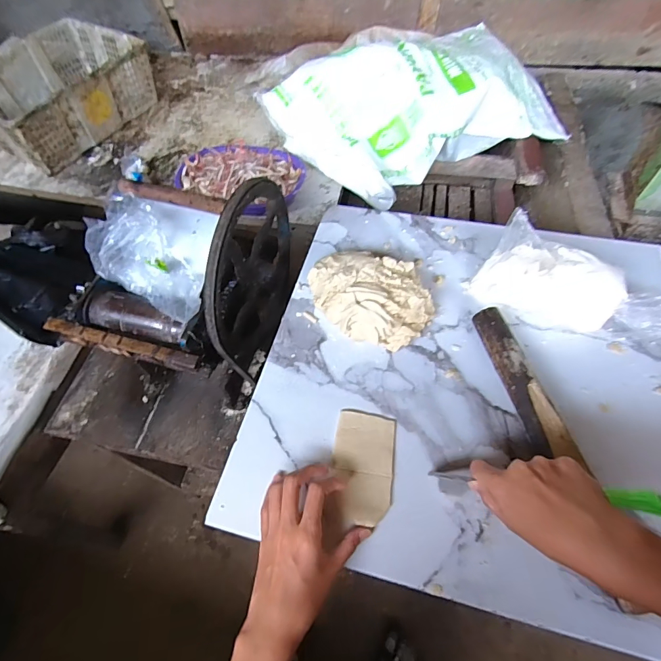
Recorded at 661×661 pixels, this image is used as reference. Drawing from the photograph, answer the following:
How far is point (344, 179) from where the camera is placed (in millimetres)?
956

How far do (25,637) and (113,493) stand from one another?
369 millimetres

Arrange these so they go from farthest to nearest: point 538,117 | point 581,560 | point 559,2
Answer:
1. point 559,2
2. point 538,117
3. point 581,560

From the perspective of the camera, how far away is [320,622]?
1.048m

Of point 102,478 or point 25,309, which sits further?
point 102,478

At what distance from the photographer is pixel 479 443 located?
43.2 cm

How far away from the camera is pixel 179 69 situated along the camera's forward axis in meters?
1.333

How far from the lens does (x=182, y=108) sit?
120.9 centimetres

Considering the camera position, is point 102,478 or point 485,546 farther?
point 102,478

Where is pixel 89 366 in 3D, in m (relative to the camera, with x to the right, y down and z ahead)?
(-0.463, 0.068, 0.752)

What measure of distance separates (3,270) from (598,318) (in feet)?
3.073

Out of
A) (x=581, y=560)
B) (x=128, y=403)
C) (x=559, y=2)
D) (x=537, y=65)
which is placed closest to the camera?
(x=581, y=560)

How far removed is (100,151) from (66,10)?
72.8 centimetres

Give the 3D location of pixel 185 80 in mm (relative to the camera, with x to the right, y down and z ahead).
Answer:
(-484, -836, 1296)

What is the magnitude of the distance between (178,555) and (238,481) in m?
0.885

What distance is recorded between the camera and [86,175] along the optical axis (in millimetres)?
1042

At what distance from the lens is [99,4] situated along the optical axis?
1.326 m

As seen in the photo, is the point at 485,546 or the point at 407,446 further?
the point at 407,446

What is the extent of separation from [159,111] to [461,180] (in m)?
0.954

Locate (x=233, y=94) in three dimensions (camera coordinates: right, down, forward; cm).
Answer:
(-30.5, -74.0, 122.2)

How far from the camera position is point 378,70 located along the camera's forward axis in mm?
929

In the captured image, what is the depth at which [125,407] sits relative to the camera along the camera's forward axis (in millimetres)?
705

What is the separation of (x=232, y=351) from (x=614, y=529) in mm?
457
